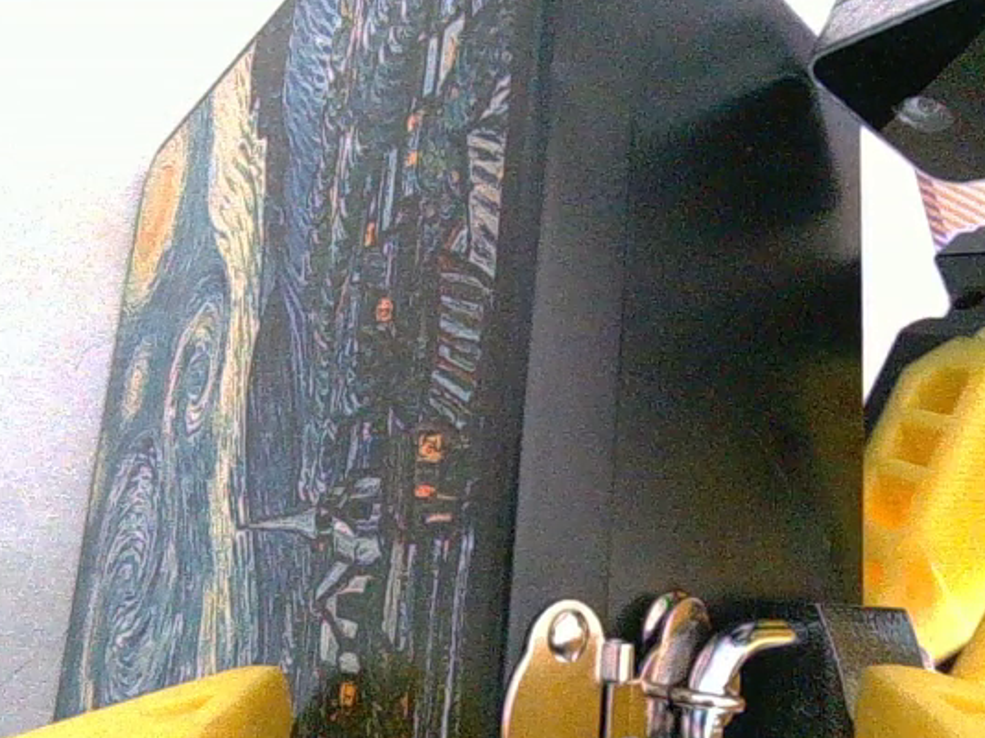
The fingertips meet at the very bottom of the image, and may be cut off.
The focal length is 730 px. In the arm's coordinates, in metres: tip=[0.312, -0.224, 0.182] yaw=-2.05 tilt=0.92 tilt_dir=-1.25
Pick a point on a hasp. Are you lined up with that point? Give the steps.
Hasp: pixel (565, 726)
Spot straight below the gripper: (572, 706)
Gap right in the image ~ -0.011 m
Gap up in the image ~ 0.002 m
Image right, in the arm's axes = (cos(yaw), sin(yaw)) = (cos(-2.05), sin(-2.05)) = (-0.461, -0.887)
Image up, in the arm's axes = (-sin(yaw), cos(yaw)) = (0.887, -0.461)
Move = gap right * image right + gap up * image up = -0.011 * (-0.461, -0.887) + 0.002 * (0.887, -0.461) = (0.007, 0.009) m
New position = tip + move = (0.312, -0.224) + (0.007, 0.009) = (0.319, -0.215) m
Distance to move = sqrt(0.007**2 + 0.009**2) = 0.011 m
Lined up (within 0.02 m)? 0.011 < 0.02, so yes
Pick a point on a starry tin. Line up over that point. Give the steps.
Starry tin: pixel (318, 412)
Spot straight below the gripper: (572, 706)
Gap right in the image ~ -0.021 m
Gap up in the image ~ 0.041 m
Image right, in the arm's axes = (cos(yaw), sin(yaw)) = (cos(-2.05), sin(-2.05)) = (-0.461, -0.887)
Image up, in the arm's axes = (-sin(yaw), cos(yaw)) = (0.887, -0.461)
Move = gap right * image right + gap up * image up = -0.021 * (-0.461, -0.887) + 0.041 * (0.887, -0.461) = (0.046, 0.000) m
New position = tip + move = (0.312, -0.224) + (0.046, 0.000) = (0.358, -0.224) m
Distance to move = sqrt(0.046**2 + 0.000**2) = 0.046 m
Already lined up (within 0.02 m)? 0.046 >= 0.02, so no
